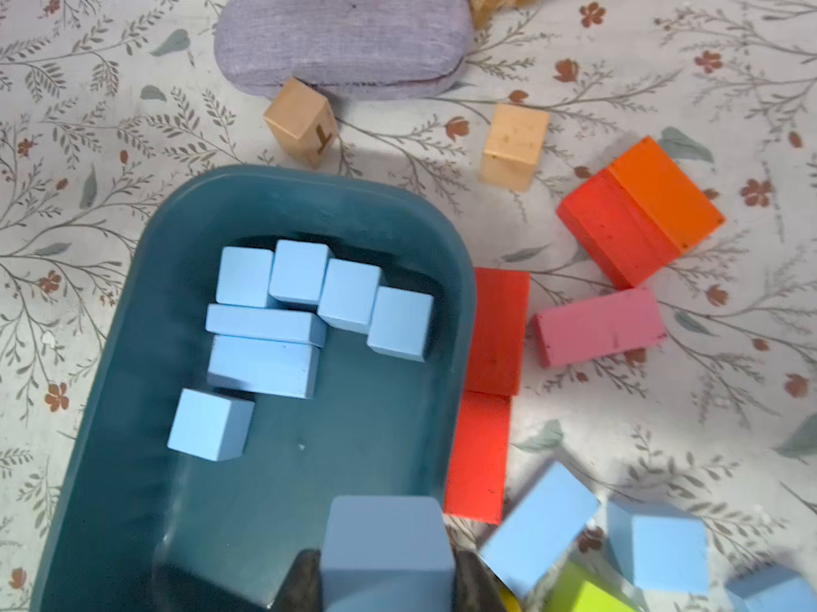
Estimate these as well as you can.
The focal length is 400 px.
<question>If this photo were cut into a left photo and a right photo, which one, right or left, would the blue blocks mostly be missing from?</question>
<answer>Right.</answer>
<question>Would rotating the camera to the right push the blue blocks further from the centre of view?</question>
<answer>Yes.</answer>
